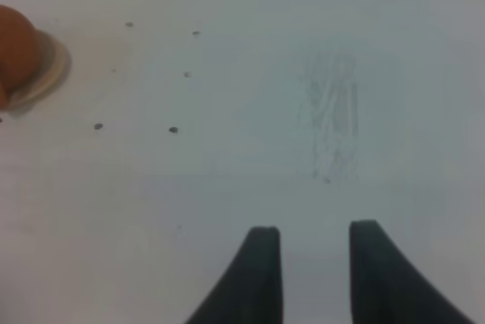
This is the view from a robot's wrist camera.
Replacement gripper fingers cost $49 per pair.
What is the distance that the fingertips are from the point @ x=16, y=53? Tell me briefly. About 0.432 metres straight-line.
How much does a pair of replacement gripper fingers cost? A pair of replacement gripper fingers costs $49.
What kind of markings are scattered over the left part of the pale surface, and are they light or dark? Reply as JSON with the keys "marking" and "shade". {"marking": "spots", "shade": "dark"}
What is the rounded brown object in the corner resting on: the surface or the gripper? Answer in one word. Surface
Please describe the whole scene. A pale, worn surface fills most of the view, with small dark spots and a scuffed grey patch on it. A rounded orange-brown object with a tan rim is partly visible in the top left corner. Two dark, blurry gripper fingers reach in from the bottom.
